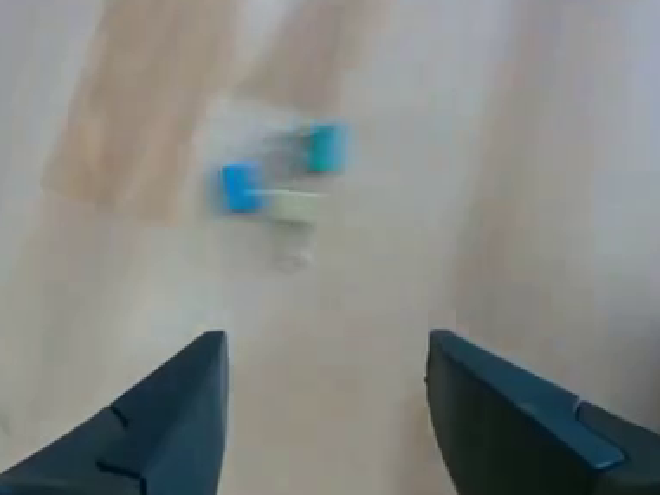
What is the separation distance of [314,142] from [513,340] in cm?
9.6

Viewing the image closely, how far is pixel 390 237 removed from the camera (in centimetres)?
19.6

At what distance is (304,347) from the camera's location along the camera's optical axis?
187mm

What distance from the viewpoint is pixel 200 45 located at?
0.656 ft

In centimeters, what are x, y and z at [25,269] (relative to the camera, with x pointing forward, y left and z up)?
(18.1, 10.2, -0.7)

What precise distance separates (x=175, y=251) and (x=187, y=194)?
20 mm

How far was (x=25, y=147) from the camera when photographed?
0.187 m

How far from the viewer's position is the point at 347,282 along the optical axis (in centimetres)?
19.2

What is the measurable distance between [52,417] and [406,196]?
0.139 meters

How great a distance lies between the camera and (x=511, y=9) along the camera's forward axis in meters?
0.214

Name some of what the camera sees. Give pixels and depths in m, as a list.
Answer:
- tiny blue clips (241,189): 0.192 m

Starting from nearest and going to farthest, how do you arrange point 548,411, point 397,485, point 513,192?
1. point 548,411
2. point 397,485
3. point 513,192

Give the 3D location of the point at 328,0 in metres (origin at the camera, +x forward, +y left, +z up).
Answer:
(0.208, 0.001, 0.090)

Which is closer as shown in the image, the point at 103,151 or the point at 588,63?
the point at 103,151

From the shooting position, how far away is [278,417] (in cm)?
18.2

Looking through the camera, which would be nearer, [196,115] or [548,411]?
[548,411]

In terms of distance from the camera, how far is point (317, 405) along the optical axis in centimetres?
18.4

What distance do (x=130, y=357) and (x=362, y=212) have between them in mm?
92
